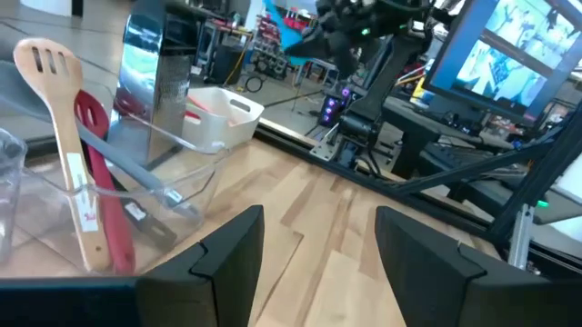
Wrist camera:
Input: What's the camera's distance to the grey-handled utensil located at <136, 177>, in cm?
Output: 34.8 cm
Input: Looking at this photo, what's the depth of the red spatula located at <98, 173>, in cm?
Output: 32.7 cm
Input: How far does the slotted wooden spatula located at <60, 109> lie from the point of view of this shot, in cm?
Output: 32.0 cm
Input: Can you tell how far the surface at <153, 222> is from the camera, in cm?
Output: 33.0 cm
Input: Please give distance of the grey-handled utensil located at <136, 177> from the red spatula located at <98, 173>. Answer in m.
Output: 0.039 m
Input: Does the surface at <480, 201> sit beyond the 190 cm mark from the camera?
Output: no
